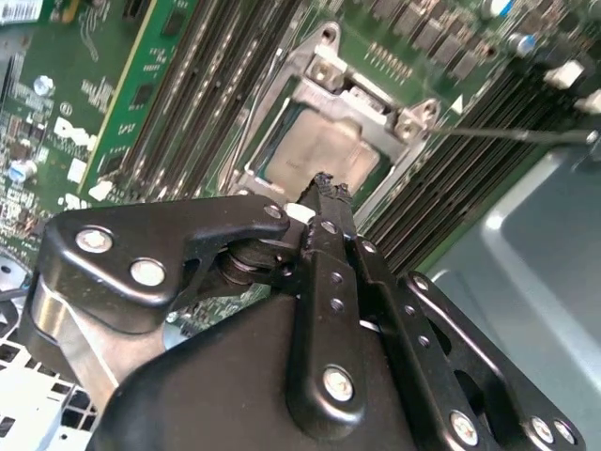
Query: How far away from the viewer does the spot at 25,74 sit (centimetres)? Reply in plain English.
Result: From where the picture was taken, the spot at 25,74 is about 15.8 centimetres away.
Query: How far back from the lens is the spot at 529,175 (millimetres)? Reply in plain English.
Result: The camera is separated from the spot at 529,175 by 185 millimetres.
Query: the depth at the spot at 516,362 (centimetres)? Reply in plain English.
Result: The estimated depth of the spot at 516,362 from the camera is 14.7 centimetres.
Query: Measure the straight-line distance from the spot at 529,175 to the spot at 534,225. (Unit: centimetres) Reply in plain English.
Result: The spot at 529,175 and the spot at 534,225 are 2.8 centimetres apart.
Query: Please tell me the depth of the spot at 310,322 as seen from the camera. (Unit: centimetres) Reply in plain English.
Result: Along the camera's viewing axis, the spot at 310,322 is 7.3 centimetres out.
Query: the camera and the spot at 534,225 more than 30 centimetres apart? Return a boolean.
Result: false
